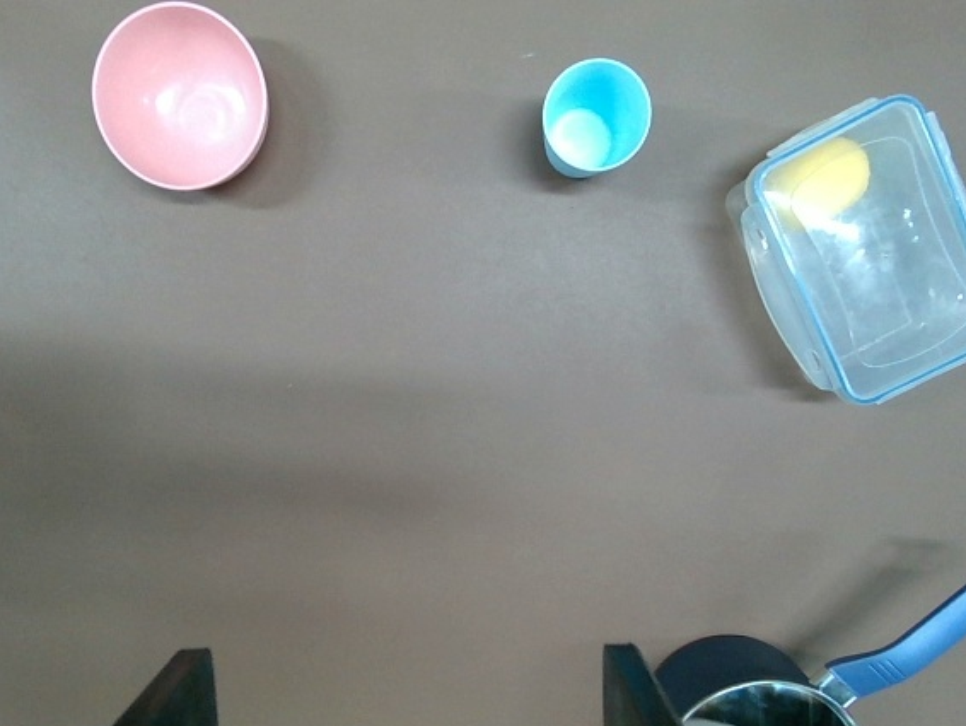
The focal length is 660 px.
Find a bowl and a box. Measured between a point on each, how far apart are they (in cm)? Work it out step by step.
Bowl: at (181, 94), depth ~ 53.5 cm
Box: at (874, 246), depth ~ 50.4 cm
Gap across the image ~ 56.2 cm
Depth gap = 53.5 - 50.4 = 3.1 cm
Distance = sqrt(gap across the image**2 + depth gap**2) = sqrt(56.2**2 + 3.1**2) = 56.3 cm
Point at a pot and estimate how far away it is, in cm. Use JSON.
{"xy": [760, 718], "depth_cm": 53.7}
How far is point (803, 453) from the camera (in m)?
0.580
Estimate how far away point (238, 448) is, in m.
0.594
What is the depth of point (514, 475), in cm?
59.1
